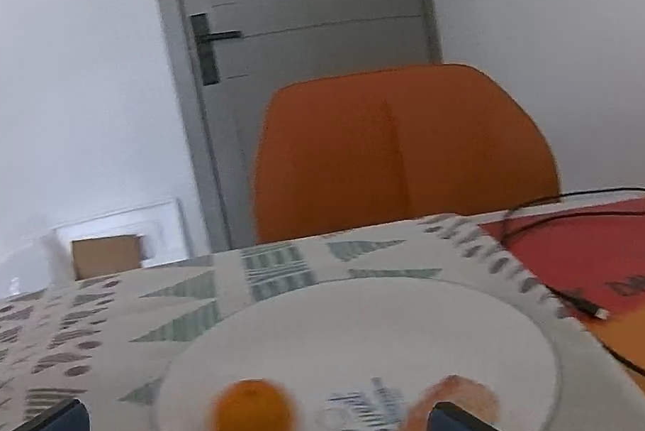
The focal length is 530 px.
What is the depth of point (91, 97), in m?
1.632
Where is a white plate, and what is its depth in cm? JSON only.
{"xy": [382, 327], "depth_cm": 32.9}
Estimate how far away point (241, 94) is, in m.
1.650
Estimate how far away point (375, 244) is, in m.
0.512
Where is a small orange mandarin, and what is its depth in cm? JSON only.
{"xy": [252, 419], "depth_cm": 25.1}
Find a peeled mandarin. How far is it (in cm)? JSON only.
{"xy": [477, 395], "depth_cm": 24.6}
